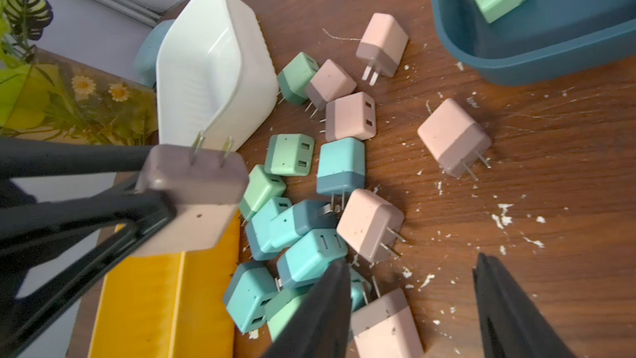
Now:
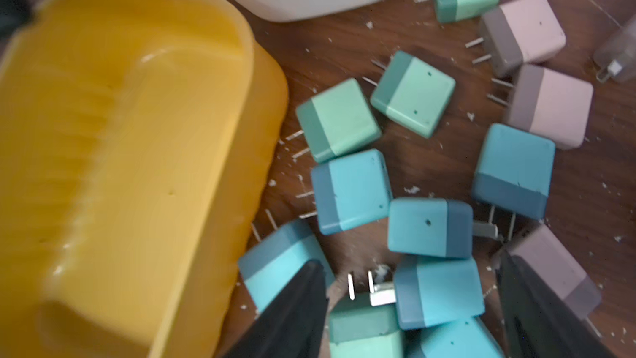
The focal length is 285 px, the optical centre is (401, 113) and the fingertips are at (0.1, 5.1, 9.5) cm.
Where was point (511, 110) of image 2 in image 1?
[326, 133]
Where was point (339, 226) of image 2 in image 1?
[261, 251]
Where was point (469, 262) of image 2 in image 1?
[309, 233]
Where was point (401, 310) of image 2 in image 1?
[282, 280]
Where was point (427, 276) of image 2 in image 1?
[290, 252]
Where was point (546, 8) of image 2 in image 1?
[331, 65]
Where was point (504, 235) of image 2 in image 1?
[339, 207]
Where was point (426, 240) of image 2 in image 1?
[286, 231]
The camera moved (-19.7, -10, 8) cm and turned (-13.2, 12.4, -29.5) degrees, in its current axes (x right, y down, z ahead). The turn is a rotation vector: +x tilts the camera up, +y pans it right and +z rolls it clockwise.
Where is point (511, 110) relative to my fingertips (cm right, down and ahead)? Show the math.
In image 1: (326, 133)
Lens distortion: small
Corrected for the turn = (326, 133) rotated by (13.2, -12.4, 29.5) degrees = (272, 7)
Disparity in x = 272 - 511 = -239 px
Pixels from centre = 272 - 401 = -129 px
Depth = (focal length * move right - pixels from centre * move ahead) / disparity = (285 * (-19.7) - (-129) * 8) / (-239) = (-5614.5 - (-1032)) / (-239) = -4582.5 / (-239) = 19.2 cm
Right of the camera = (x - centre x) * depth / focal length = (511 - 401) * 19.2 / 285 = 7.4 cm
Down from the camera = (y - centre y) * depth / focal length = (110 - 113) * 19.2 / 285 = -0.2 cm
From the fingertips = (right, down, depth) - fingertips = (7.4, -0.2, 19.2) - (0.1, 5.1, 9.5) = (7.3, -5.3, 9.7) cm
Between the fingers? no
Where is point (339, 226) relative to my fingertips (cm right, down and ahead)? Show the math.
In image 1: (261, 251)
Lens distortion: small
Corrected for the turn = (261, 251) rotated by (13.2, -12.4, 29.5) degrees = (145, 85)
Disparity in x = 145 - 339 = -194 px
Pixels from centre = 145 - 401 = -256 px
Depth = (focal length * move right - pixels from centre * move ahead) / disparity = (285 * (-19.7) - (-256) * 8) / (-194) = (-5614.5 - (-2048)) / (-194) = -3566.5 / (-194) = 18.4 cm
Right of the camera: about -4.1 cm
Down from the camera: about 6.8 cm
From the fingertips = (right, down, depth) - fingertips = (-4.1, 6.8, 18.4) - (0.1, 5.1, 9.5) = (-4.2, 1.7, 8.9) cm
Between the fingers? no
